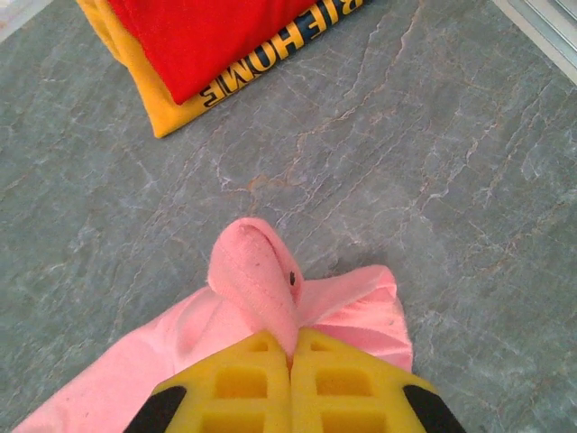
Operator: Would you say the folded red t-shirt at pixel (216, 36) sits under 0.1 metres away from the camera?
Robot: nope
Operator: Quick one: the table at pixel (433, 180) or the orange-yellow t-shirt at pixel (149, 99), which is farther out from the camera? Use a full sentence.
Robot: Between the table at pixel (433, 180) and the orange-yellow t-shirt at pixel (149, 99), the one that lies farther from the camera is the orange-yellow t-shirt.
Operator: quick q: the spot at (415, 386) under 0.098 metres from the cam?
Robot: yep
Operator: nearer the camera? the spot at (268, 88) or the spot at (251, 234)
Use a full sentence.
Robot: Between the spot at (251, 234) and the spot at (268, 88), the nearer to the camera turns out to be the spot at (251, 234).
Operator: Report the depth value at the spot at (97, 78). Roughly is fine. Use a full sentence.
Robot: Seen from the camera, the spot at (97, 78) lies at a depth of 0.29 metres.
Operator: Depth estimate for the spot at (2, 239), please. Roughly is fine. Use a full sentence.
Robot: Measured from the camera, the spot at (2, 239) is 0.29 metres away.
